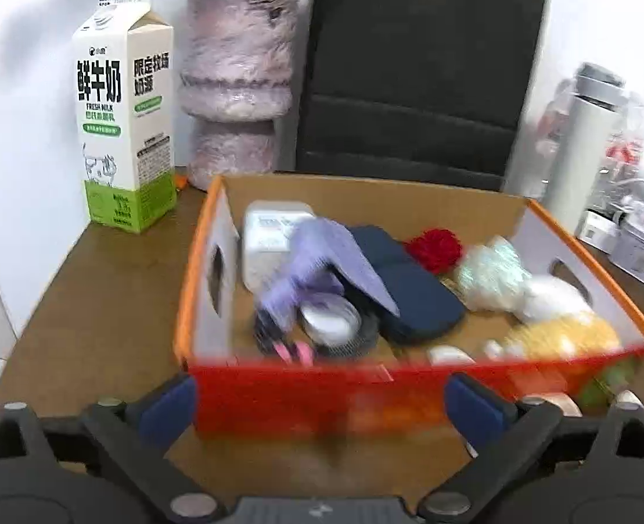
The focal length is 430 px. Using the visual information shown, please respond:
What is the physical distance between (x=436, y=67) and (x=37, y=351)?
1.512 ft

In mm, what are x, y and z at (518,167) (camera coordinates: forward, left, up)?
(611, -303, 147)

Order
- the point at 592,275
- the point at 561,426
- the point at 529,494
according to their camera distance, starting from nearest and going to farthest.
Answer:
the point at 529,494
the point at 561,426
the point at 592,275

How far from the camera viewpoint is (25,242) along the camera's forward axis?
626 mm

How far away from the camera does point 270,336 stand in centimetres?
29.5

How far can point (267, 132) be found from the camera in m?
0.47

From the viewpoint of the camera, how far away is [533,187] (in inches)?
24.82

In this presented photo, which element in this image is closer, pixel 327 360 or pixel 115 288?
pixel 327 360

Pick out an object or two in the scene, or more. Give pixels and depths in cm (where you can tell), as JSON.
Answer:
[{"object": "red pompom", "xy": [435, 249], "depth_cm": 38.5}, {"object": "white round disc", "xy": [447, 356]}, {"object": "yellow plush", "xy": [560, 336], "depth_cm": 26.4}, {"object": "black paper bag", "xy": [421, 63], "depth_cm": 42.3}, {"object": "navy pouch", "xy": [409, 284], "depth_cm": 32.9}, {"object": "orange cardboard box", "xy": [212, 260]}]

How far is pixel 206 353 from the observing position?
228 mm

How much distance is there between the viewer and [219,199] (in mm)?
348

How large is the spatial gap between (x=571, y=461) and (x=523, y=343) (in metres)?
0.21

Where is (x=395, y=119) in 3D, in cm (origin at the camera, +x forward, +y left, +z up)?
(45.7, -8.1, 15.7)

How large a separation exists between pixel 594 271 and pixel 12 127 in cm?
76.0

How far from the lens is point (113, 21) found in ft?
0.98

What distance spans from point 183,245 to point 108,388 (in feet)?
0.57

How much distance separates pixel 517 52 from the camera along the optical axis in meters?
0.41

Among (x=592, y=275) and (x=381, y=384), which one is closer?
(x=381, y=384)
